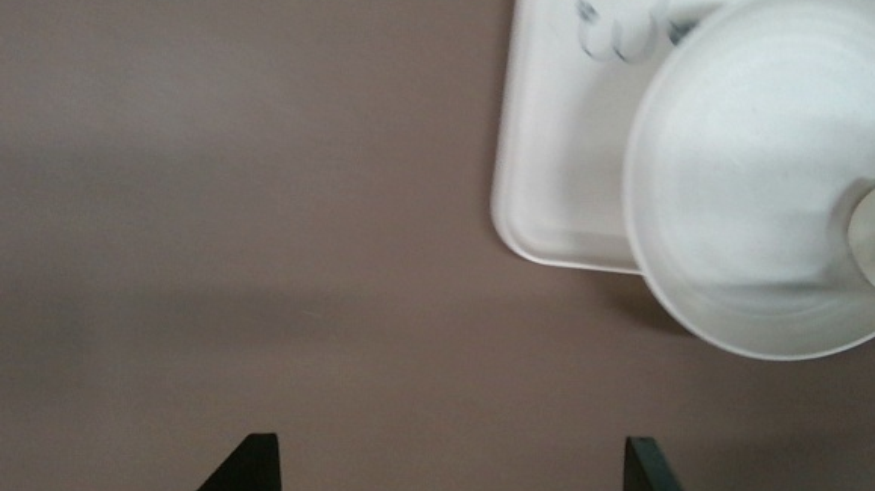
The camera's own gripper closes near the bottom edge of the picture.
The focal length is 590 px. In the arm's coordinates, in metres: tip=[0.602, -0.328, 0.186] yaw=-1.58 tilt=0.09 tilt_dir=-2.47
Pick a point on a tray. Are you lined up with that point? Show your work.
Tray: at (568, 138)
Where the gripper would land: (453, 303)
Error right in the picture ≈ 0.068 m
Error up in the picture ≈ 0.097 m
Picture right, in the arm's axes = (cos(yaw), sin(yaw)) = (cos(-1.58), sin(-1.58)) = (-0.009, -1.000)
Picture up, in the arm's axes = (-sin(yaw), cos(yaw)) = (1.000, -0.009)
Move = error right × picture right + error up × picture up = 0.068 × (-0.009, -1.000) + 0.097 × (1.000, -0.009) = (0.096, -0.069) m
Goal = tip + move = (0.602, -0.328) + (0.096, -0.069) = (0.698, -0.397) m
Length of the move = √(0.096² + (-0.069)²) = 0.118 m
Lined up (within 0.02 m)? 0.118 ≥ 0.02, so no
